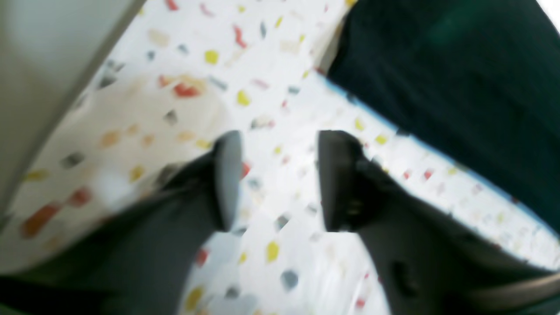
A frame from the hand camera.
Could you figure out which of the t-shirt @ column 459, row 87 and the spot at column 127, row 59 is farther away? t-shirt @ column 459, row 87
Answer this for the image: the spot at column 89, row 187 closer to the camera than the spot at column 549, row 56? Yes.
Okay, the spot at column 540, row 54 versus the spot at column 33, row 231: which one's closer to the camera? spot at column 33, row 231
What is the distance between the camera and the spot at column 71, row 154? Give it in inches. 5.2
Need depth of the spot at column 530, row 26 from the camera. Give it in inches. 11.3
